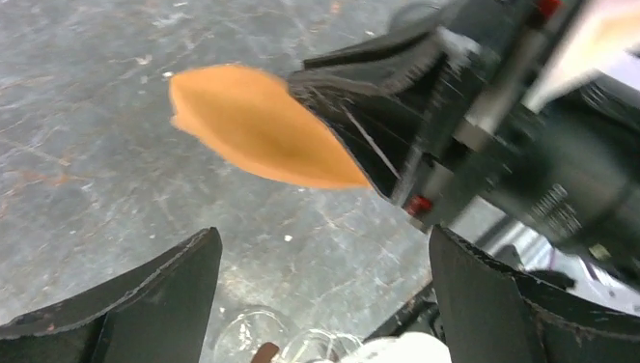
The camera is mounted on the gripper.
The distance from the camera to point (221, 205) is forty-two centimetres.
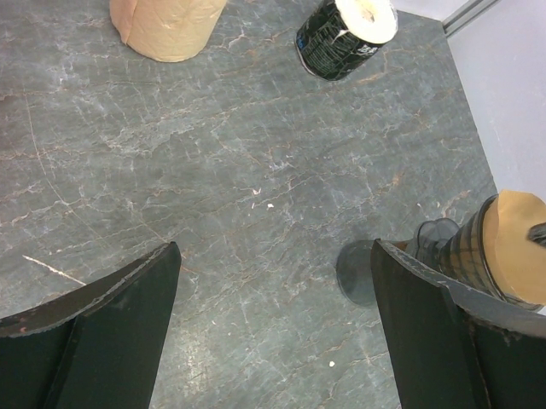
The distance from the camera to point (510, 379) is six centimetres.
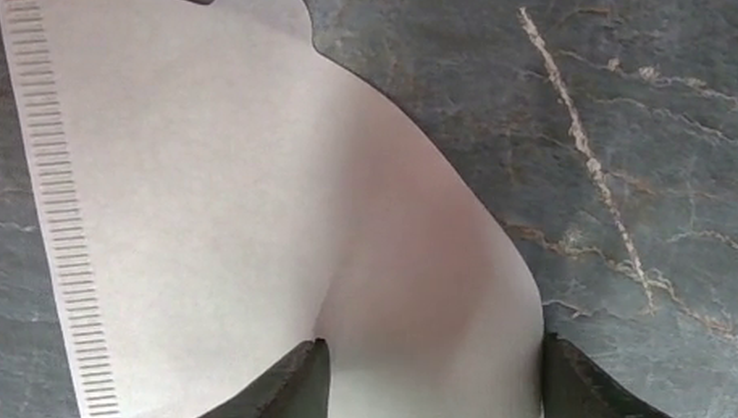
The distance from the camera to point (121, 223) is fifteen centimetres.
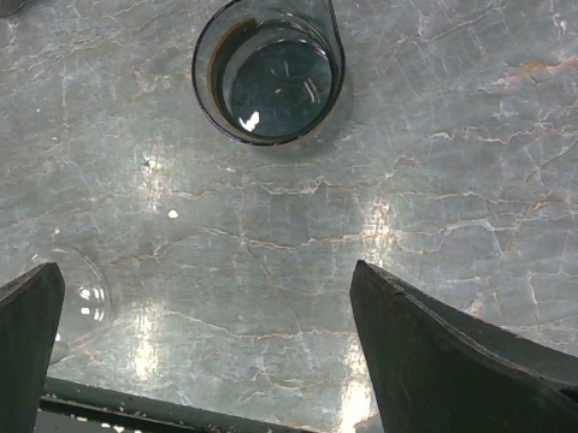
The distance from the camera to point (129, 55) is thirty-eight centimetres.
